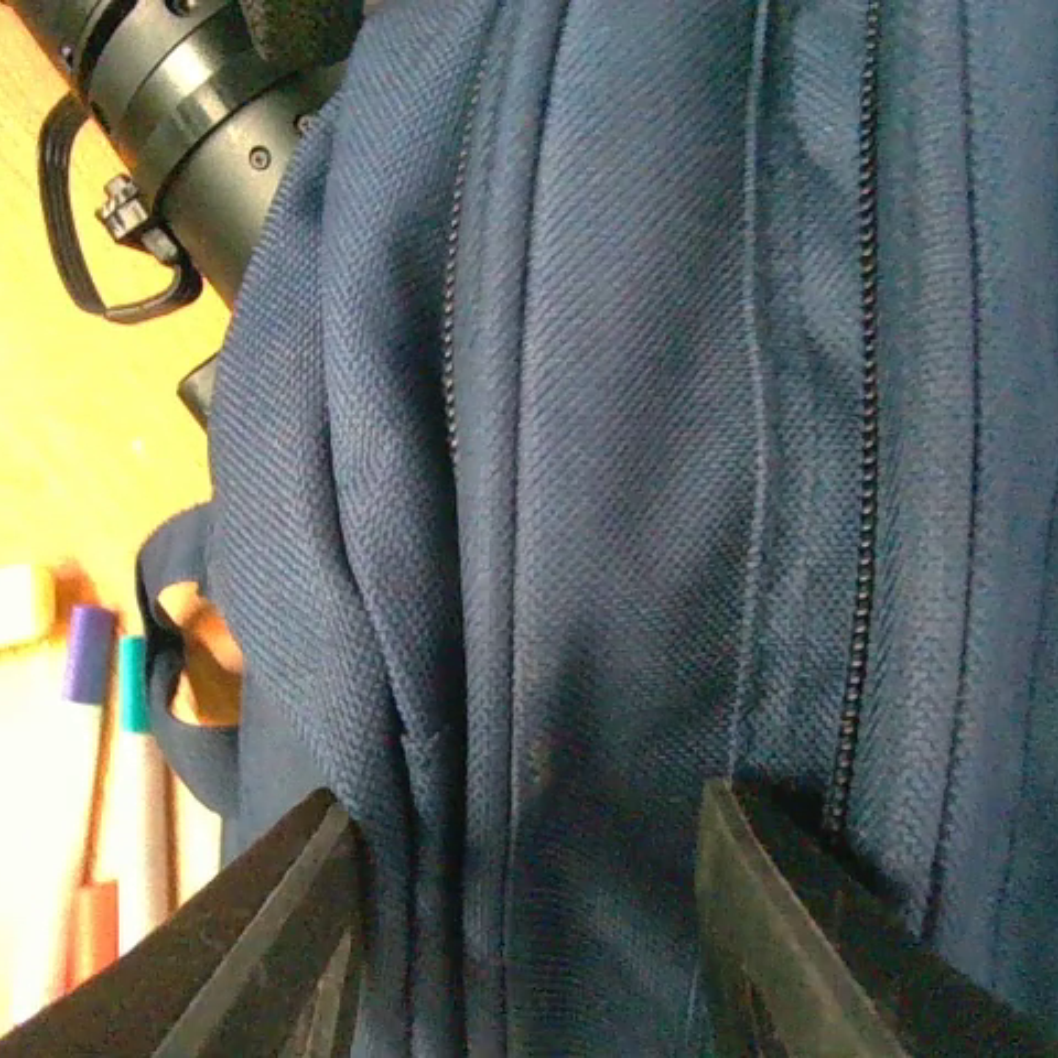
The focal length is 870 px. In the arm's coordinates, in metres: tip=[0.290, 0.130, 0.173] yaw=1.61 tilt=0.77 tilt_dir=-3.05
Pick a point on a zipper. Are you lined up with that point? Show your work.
Zipper: pixel (860, 644)
Spot straight below the gripper: (535, 833)
Gap right in the picture: about 0.032 m
Gap up in the picture: about 0.018 m
Picture right, in the arm's axes = (cos(yaw), sin(yaw)) = (cos(1.61), sin(1.61)) = (-0.039, 0.999)
Picture up, in the arm's axes = (-sin(yaw), cos(yaw)) = (-0.999, -0.039)
Move = gap right * picture right + gap up * picture up = 0.032 * (-0.039, 0.999) + 0.018 * (-0.999, -0.039) = (-0.019, 0.031) m
Target = tip + move = (0.290, 0.130) + (-0.019, 0.031) = (0.271, 0.161) m
Distance to move = sqrt((-0.019)^2 + 0.031^2) = 0.036 m
Lined up (within 0.02 m)? 0.036 >= 0.02, so no
